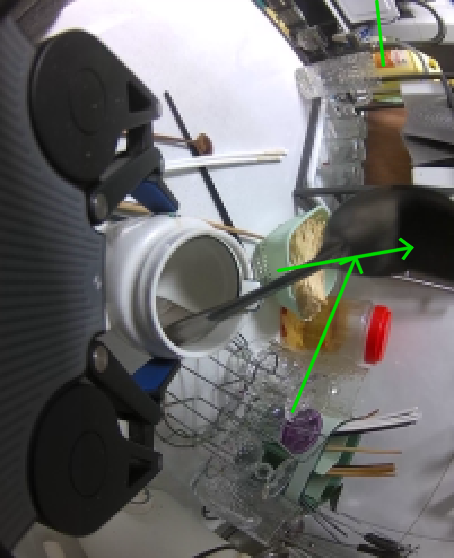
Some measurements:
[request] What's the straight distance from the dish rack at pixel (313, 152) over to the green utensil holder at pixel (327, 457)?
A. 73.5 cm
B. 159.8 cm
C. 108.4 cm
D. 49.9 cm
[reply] D
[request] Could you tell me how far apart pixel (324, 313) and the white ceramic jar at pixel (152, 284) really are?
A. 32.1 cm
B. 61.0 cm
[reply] A
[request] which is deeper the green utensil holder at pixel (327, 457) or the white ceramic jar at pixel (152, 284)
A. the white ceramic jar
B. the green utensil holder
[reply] B
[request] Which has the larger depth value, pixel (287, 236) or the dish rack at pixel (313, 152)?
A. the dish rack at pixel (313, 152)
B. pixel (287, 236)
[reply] A
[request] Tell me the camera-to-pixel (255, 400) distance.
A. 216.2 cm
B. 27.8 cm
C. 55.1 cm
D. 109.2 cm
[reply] B
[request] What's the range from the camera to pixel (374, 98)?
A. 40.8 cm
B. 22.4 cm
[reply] A
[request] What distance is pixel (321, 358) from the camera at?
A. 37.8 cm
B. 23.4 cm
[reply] A
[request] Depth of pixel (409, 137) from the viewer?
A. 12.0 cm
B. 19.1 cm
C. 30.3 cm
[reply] C
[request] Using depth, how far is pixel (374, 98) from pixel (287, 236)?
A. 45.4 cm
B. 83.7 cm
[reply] A
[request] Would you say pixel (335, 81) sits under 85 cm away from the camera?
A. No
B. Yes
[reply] B
